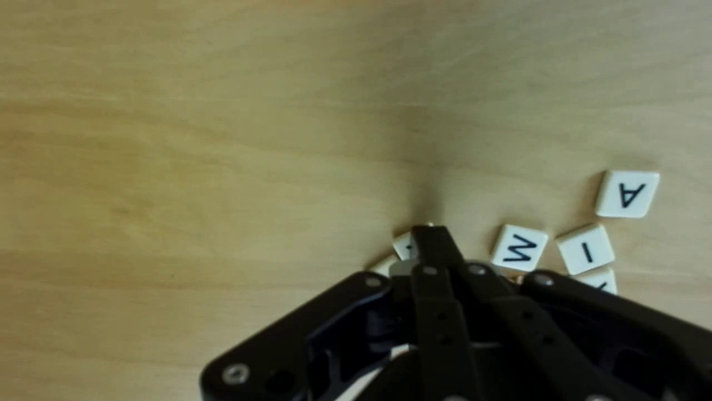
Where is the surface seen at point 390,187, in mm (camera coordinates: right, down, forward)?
(13, -7, 165)

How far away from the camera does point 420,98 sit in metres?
0.149

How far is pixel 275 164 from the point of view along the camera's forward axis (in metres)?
0.164

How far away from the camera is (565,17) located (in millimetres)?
134

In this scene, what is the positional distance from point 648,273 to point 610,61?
0.310 feet

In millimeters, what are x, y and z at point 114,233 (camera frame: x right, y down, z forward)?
(-110, 13, 184)

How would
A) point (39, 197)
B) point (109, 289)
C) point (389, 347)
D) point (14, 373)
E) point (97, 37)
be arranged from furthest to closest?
point (14, 373), point (109, 289), point (39, 197), point (97, 37), point (389, 347)

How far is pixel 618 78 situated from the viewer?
0.142 metres

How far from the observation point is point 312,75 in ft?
0.485

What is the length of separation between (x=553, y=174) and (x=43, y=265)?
9.16 inches

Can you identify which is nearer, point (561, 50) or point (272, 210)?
point (561, 50)

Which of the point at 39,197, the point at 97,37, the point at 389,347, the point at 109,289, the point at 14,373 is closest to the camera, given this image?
the point at 389,347

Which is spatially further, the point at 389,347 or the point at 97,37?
the point at 97,37

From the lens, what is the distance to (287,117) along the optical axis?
0.509 ft

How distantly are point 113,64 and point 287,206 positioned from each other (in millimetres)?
83

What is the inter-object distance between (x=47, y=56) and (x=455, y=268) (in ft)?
0.543

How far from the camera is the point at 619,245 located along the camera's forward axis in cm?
17.1

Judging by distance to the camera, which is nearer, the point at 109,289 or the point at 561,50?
the point at 561,50

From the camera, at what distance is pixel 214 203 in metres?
0.174

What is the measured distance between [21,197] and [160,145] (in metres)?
0.072

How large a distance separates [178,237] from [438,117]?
124mm

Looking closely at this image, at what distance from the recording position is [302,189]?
0.168 m

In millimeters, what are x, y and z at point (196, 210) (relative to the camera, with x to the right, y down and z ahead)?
(-70, 3, 176)
